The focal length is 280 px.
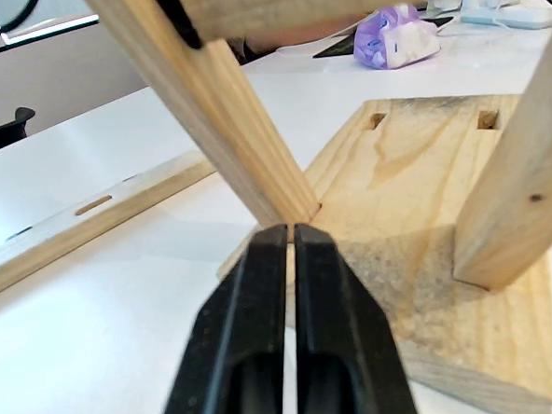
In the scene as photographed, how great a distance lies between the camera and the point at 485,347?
8.4 centimetres

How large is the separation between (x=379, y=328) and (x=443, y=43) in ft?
2.005

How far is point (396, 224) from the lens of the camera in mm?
127

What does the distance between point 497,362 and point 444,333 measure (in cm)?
1.5

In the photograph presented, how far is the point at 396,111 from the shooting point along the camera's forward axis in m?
0.227

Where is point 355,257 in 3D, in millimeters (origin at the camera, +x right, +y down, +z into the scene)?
(33, 21, 117)

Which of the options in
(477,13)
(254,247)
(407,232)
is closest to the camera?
(254,247)

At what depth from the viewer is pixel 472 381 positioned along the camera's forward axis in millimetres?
84

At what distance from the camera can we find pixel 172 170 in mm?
296

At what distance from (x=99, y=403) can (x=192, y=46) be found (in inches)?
6.34

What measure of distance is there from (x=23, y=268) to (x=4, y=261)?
1.4cm

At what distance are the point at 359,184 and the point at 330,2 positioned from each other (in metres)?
0.099

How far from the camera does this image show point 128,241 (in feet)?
0.780

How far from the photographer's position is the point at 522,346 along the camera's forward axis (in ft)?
0.269

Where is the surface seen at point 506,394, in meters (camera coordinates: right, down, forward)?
(0.069, 0.056, 0.080)

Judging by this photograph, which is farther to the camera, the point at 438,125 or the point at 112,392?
the point at 438,125

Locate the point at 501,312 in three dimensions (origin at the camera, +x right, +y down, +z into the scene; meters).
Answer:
(0.074, 0.035, 0.090)

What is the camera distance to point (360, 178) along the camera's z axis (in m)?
0.166

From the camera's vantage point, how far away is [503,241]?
8.3cm

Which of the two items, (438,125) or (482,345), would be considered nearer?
(482,345)

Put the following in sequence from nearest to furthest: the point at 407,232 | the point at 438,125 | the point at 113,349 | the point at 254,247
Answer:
the point at 254,247 < the point at 407,232 < the point at 113,349 < the point at 438,125

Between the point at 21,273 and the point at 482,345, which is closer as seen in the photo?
the point at 482,345

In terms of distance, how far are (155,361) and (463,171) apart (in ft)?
0.616
